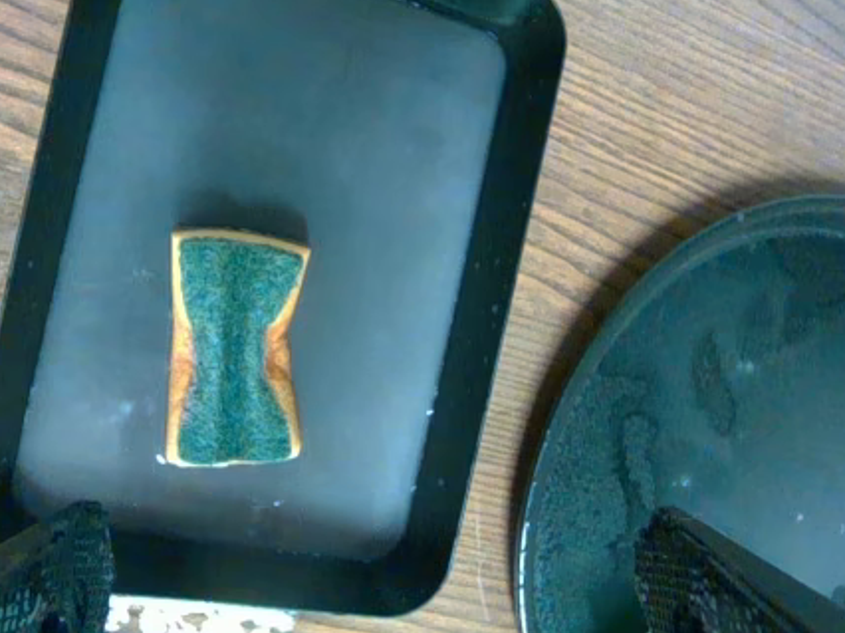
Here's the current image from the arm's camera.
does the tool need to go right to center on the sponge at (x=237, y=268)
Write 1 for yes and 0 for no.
0

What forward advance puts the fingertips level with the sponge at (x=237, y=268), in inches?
Approximately 6.3 inches

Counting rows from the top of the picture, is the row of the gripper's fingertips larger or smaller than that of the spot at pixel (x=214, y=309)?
Larger

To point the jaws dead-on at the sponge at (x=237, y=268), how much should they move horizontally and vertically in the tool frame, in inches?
2.1 inches left / 0.9 inches down

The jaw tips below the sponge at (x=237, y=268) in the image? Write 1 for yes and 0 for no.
1

